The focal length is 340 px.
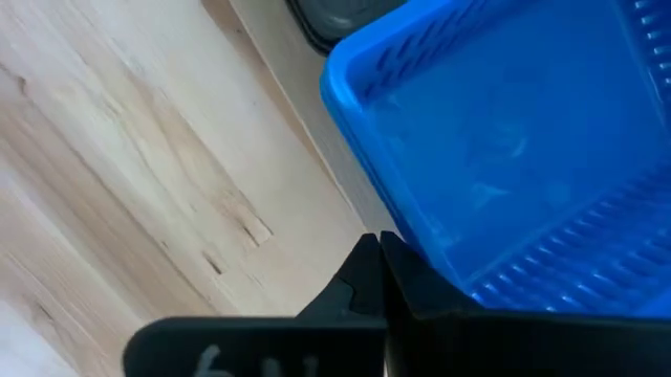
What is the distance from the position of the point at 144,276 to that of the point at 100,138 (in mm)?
76

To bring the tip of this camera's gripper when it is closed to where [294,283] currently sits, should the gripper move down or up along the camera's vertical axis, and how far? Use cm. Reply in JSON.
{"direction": "down", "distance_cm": 3.5}

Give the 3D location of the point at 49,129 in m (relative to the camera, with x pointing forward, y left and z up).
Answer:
(0.168, 0.146, 0.031)

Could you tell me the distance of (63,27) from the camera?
0.163 metres

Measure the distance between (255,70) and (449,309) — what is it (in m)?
0.158

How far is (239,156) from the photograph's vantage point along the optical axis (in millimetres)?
182

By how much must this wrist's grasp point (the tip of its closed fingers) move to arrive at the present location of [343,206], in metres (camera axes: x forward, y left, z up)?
(0.084, 0.008, 0.009)

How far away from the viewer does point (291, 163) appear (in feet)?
0.612

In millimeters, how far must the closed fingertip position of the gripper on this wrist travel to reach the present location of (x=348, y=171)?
87

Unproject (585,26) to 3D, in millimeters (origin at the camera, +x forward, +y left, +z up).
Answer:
(175, -129, 86)

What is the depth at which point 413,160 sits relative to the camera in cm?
16.9

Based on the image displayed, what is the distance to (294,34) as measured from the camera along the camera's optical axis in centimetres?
17.8

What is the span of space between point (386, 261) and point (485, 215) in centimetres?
11.3

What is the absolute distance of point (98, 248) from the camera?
0.178 meters

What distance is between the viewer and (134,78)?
0.170 m

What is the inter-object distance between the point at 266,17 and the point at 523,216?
17.2cm

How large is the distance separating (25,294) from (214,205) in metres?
0.107

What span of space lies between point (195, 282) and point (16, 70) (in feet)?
0.446

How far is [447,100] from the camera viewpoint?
0.169 metres

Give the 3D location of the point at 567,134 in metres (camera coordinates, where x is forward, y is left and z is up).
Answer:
(0.180, -0.122, 0.030)

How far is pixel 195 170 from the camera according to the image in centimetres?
18.0

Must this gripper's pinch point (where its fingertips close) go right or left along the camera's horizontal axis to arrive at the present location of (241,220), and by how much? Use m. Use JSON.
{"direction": "left", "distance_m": 0.065}
